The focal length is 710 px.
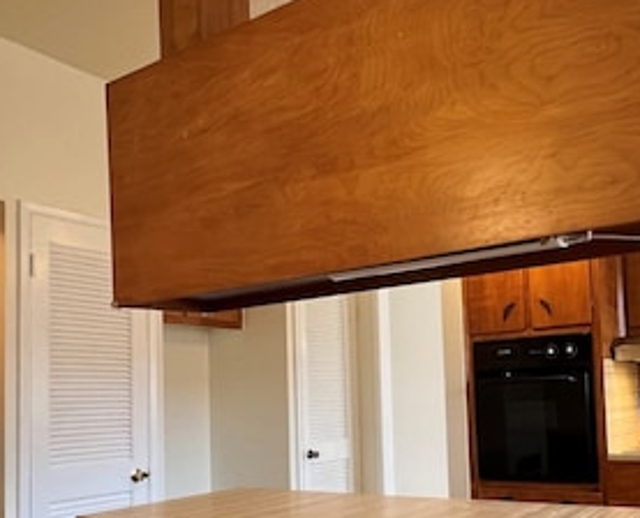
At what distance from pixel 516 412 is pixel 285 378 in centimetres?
122

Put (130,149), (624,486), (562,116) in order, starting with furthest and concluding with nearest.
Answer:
(624,486)
(130,149)
(562,116)

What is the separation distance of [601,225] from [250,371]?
9.30ft

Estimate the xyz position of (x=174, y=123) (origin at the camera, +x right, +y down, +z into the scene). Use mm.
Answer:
(-400, -377, 2194)

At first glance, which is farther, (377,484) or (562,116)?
(377,484)

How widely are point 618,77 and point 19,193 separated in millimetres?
2588

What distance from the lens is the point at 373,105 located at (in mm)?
1725

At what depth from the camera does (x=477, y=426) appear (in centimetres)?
368

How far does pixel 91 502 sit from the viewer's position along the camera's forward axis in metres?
3.21

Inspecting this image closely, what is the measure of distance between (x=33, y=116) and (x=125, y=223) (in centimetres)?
128

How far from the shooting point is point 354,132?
176 cm

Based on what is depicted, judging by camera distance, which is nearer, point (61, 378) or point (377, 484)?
point (61, 378)

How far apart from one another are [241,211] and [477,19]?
2.62 feet

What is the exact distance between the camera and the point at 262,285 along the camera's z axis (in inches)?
77.7

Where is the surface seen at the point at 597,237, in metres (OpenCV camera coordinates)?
(0.57, -0.04, 1.41)

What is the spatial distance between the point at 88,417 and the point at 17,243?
2.59 feet

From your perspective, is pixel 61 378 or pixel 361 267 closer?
pixel 361 267

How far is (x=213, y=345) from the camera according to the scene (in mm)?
4167

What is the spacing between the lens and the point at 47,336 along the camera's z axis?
3.17m

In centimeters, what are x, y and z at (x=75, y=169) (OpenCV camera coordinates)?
(-106, -37, 344)

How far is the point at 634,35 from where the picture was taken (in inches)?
52.2

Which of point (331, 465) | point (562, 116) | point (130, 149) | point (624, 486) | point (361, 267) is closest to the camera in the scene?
point (562, 116)

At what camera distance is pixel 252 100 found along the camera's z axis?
199cm
